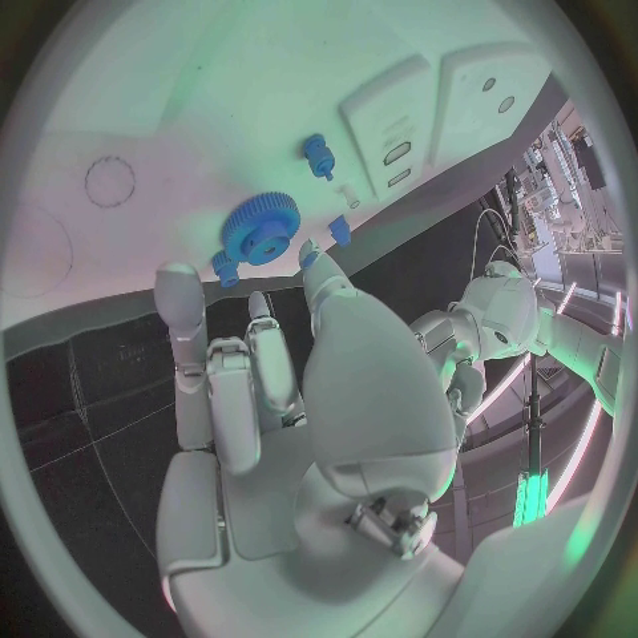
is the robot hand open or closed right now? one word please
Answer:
open
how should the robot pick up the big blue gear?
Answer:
grip it gently by the raised hub or around its outer rim, keeping it level as it lifts.
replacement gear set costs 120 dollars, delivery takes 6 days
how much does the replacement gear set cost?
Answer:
120 dollars
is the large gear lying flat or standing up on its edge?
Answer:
it's lying flat on the table.
18 cm — is the small blue peg at <319, 156> closer than that to the camera? (Y/N)
Answer:
Y
